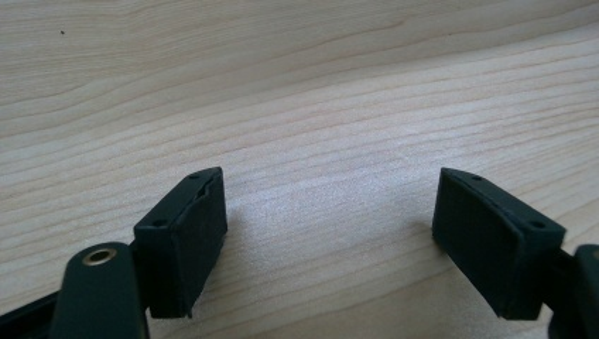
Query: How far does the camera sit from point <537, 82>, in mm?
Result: 139 mm.
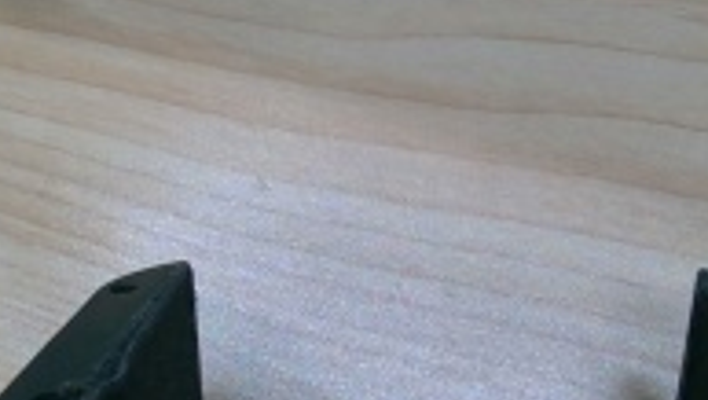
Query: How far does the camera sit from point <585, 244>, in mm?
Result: 120 mm.
